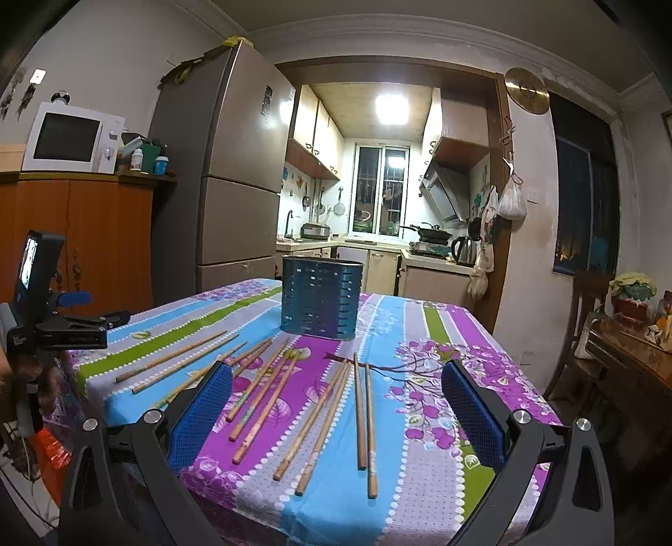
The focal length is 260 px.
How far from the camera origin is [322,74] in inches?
54.61

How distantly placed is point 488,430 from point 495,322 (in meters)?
1.538

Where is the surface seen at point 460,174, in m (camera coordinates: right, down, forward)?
(1.146, -1.026, 2.003)

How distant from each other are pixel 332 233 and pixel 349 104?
5.995ft

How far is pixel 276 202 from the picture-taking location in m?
1.344

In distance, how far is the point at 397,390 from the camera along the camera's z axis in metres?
0.317

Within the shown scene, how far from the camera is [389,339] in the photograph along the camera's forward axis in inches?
19.12

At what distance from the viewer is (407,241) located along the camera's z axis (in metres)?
3.519

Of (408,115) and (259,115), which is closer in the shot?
(259,115)

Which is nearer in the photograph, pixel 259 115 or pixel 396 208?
pixel 259 115

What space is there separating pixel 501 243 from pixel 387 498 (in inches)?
59.37

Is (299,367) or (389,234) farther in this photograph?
(389,234)

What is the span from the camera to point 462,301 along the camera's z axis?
5.249 feet

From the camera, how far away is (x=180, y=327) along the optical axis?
1.435 ft

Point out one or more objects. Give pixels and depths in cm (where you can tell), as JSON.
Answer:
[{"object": "wooden side table", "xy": [630, 361]}, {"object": "blue slotted utensil holder", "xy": [321, 298], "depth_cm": 46.3}]

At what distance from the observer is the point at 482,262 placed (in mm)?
1357

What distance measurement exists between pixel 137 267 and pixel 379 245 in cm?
273.8

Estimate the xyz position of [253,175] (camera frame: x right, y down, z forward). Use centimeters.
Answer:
(-37.8, -52.2, 109.7)
